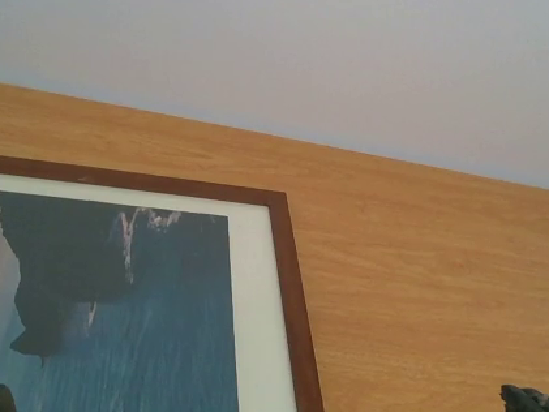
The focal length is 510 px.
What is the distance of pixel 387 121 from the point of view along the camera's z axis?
0.65 m

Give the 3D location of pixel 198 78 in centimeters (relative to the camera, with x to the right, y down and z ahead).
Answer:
(-8.8, -14.7, 59.7)

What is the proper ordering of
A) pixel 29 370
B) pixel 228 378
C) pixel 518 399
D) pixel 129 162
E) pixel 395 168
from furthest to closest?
pixel 395 168, pixel 129 162, pixel 228 378, pixel 29 370, pixel 518 399

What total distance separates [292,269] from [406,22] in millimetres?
289

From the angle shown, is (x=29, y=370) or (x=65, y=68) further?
(x=65, y=68)

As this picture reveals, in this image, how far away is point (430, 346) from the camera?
0.48 m

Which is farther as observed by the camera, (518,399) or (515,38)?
(515,38)

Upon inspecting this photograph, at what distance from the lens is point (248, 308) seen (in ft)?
1.50

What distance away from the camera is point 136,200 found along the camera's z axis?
1.677ft

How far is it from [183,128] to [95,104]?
0.348 feet

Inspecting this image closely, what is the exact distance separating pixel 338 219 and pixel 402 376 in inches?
7.47

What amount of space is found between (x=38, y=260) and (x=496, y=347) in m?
0.44

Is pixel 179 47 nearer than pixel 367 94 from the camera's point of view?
Yes

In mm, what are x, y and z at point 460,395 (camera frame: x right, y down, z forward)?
(167, 170, 455)

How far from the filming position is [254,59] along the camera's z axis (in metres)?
0.58

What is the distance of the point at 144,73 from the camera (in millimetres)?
590

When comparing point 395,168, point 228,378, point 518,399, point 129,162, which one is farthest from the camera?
point 395,168

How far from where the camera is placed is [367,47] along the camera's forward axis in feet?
1.89

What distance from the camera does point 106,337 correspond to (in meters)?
0.40

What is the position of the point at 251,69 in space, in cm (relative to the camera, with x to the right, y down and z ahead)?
(-2.7, -15.5, 59.1)

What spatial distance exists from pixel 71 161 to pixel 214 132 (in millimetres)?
177

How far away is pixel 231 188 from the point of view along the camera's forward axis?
55.9cm

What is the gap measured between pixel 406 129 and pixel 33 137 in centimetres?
44.3
